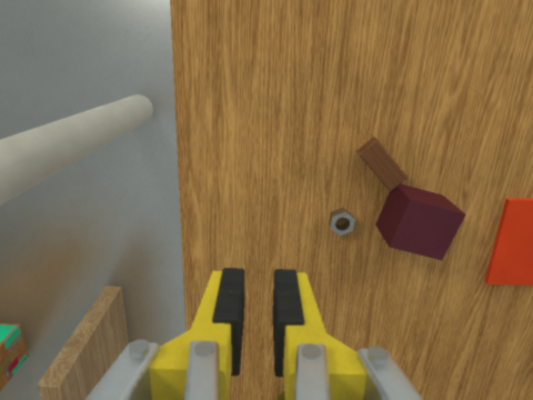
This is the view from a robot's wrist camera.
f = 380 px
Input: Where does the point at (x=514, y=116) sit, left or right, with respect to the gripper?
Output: My answer: right.
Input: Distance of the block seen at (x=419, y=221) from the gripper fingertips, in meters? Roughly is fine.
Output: Roughly 0.30 m.
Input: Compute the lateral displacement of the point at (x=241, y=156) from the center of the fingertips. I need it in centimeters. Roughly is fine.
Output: Looks like 2 cm left.
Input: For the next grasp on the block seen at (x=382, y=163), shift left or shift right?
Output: My answer: right.
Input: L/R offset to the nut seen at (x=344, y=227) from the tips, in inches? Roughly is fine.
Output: 4 in right, approximately.
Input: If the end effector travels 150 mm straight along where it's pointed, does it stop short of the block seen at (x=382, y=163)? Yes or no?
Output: Yes.
